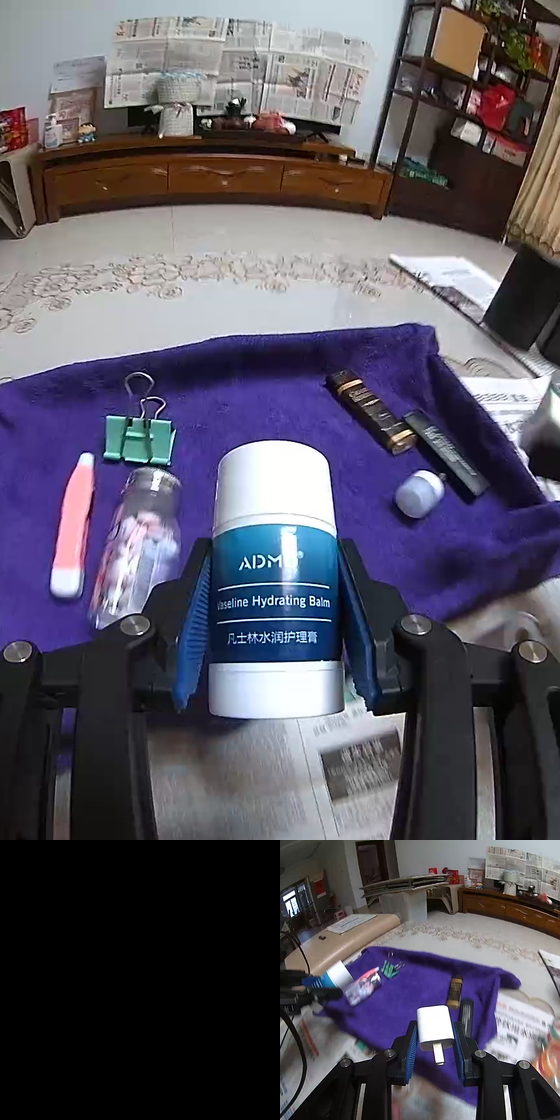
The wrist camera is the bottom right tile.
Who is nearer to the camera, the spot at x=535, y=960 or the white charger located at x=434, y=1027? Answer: The white charger located at x=434, y=1027 is in front.
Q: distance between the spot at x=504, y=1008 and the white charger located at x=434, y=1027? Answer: 18.6cm
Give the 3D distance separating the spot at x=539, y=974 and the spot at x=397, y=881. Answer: My estimate is 137.2cm.
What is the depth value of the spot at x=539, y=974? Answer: Its depth is about 27.0cm.
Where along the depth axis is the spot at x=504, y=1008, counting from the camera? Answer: Roughly 22.4cm from the viewpoint.
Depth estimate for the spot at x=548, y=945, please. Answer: I'd estimate 110.3cm.
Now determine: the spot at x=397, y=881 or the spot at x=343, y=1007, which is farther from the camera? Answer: The spot at x=397, y=881 is further.
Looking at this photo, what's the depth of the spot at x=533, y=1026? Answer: 18.4cm, roughly.
